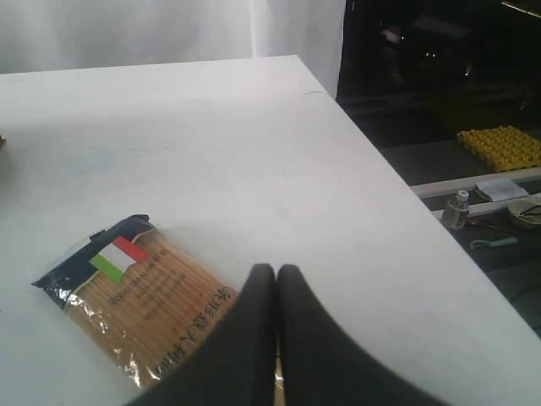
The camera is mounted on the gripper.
The pasta packet at (x=134, y=304) is how far from the point at (x=412, y=349) in cm? Round it. Number only. -> 20
Camera distance of the pasta packet at (x=134, y=304) in cm? Round it. Number only. -> 29
Along the optical axis, what's the offset from the point at (x=451, y=339) to the point at (x=250, y=78) in cm? Round it. Number only. -> 38
